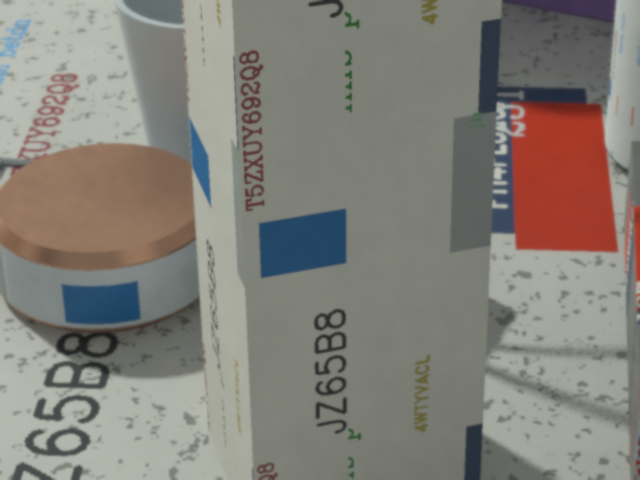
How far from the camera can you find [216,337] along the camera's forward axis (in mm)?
559

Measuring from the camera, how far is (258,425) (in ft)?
1.73

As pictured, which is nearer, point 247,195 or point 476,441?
point 247,195

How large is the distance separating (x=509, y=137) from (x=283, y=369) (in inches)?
10.95

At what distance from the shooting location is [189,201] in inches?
26.07

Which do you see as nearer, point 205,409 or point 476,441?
point 476,441

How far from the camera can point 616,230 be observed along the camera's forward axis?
0.71 m

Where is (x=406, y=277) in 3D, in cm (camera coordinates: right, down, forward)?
(2.5, 1.1, 51.3)

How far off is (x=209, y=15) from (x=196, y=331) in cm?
19.5

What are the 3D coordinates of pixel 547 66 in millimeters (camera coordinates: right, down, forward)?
(104, -79, 822)

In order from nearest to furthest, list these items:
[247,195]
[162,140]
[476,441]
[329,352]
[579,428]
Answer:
[247,195] < [329,352] < [476,441] < [579,428] < [162,140]

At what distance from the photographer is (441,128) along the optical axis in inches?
19.28

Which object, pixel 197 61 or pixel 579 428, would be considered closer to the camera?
pixel 197 61

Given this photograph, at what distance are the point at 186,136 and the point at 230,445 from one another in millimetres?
188

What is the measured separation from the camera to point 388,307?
1.697ft

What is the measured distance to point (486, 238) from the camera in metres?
0.51

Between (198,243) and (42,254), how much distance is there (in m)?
0.10

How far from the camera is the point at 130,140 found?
77.1 centimetres

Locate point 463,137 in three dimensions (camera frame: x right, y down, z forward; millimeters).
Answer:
(39, -28, 493)

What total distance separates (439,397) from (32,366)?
168 millimetres

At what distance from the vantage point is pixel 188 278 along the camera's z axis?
25.75 inches

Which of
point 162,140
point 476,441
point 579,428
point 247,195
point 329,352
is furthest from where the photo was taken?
point 162,140

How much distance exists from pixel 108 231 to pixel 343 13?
20.8 centimetres
